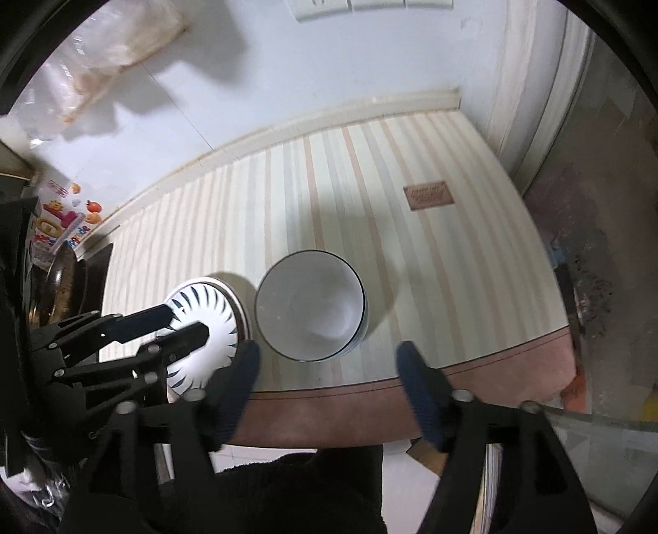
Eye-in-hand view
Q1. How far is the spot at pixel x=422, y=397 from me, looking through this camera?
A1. The spot at pixel x=422, y=397 sits about 7.9 cm away.

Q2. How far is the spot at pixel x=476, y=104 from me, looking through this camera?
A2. The spot at pixel x=476, y=104 sits about 39.6 cm away.

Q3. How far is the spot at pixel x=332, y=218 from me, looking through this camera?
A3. The spot at pixel x=332, y=218 sits about 39.1 cm away.

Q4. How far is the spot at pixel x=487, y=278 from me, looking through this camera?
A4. The spot at pixel x=487, y=278 sits about 30.4 cm away.

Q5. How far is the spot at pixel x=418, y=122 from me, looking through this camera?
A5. The spot at pixel x=418, y=122 sits about 43.0 cm away.

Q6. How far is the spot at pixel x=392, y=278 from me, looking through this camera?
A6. The spot at pixel x=392, y=278 sits about 33.7 cm away.

